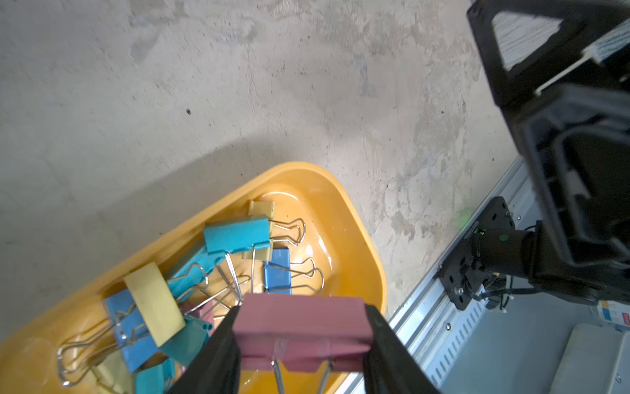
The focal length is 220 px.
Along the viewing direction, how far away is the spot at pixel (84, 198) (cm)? About 16.8 cm.
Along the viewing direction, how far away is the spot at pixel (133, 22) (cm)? About 18.7 cm.
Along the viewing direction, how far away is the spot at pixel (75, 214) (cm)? About 16.5 cm.
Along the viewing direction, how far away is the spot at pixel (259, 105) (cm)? About 22.8 cm.
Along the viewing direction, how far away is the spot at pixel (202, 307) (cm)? About 18.8 cm.
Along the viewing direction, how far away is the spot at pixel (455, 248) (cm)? About 33.7 cm.
